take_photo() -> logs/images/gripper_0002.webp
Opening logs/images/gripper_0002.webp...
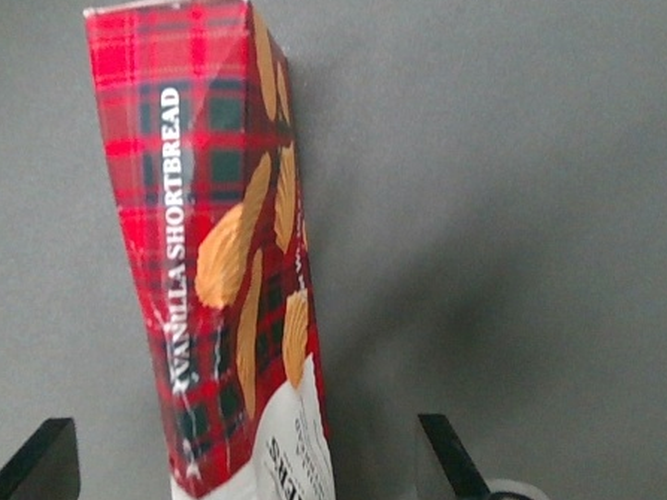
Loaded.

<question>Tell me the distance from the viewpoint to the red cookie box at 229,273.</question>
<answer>144 millimeters</answer>
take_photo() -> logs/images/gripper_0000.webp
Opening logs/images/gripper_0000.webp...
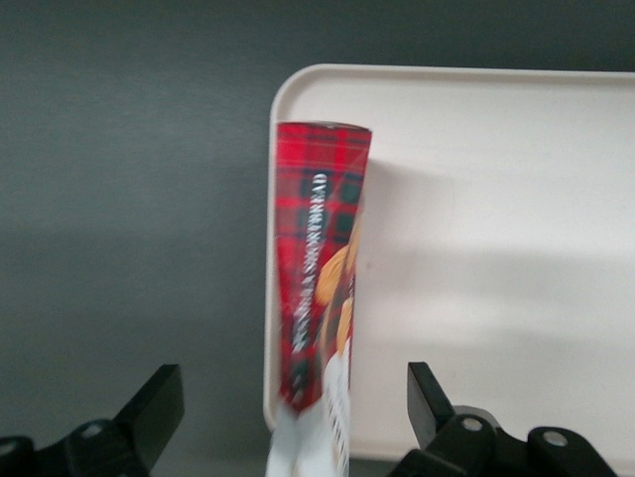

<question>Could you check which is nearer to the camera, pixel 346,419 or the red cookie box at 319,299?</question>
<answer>the red cookie box at 319,299</answer>
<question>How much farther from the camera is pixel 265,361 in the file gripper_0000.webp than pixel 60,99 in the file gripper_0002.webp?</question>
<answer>41 millimeters</answer>
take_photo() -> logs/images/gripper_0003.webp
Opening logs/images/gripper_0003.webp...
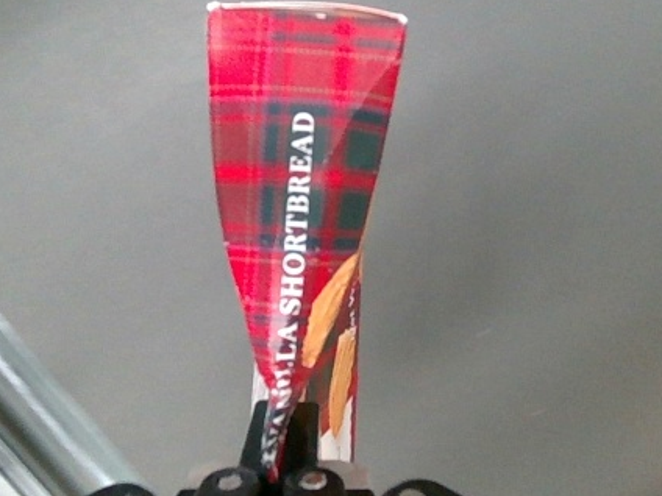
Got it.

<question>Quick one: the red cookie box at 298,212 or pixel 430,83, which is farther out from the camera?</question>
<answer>pixel 430,83</answer>
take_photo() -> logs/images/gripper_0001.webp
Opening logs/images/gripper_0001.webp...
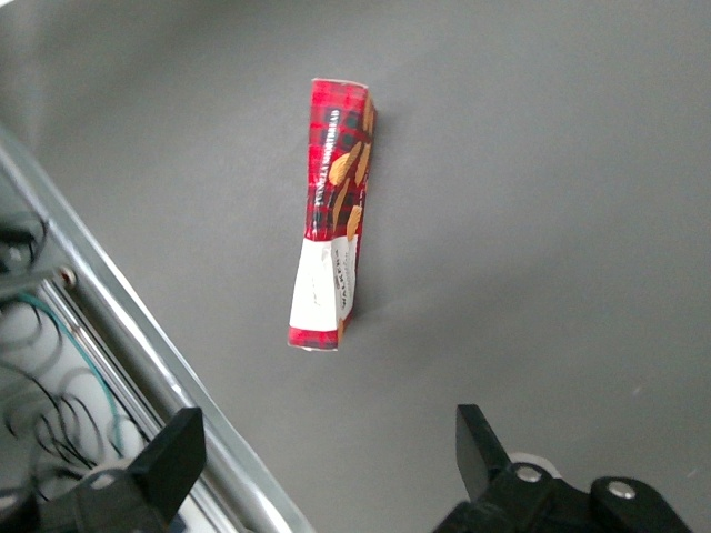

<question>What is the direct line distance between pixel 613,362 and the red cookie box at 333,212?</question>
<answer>330 millimeters</answer>
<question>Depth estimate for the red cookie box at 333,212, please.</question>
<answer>348 millimeters</answer>
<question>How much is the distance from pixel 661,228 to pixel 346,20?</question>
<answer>364 millimeters</answer>
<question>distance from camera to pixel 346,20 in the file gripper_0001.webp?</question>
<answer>406 millimeters</answer>
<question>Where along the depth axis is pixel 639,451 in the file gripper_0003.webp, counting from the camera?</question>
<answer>661 millimeters</answer>
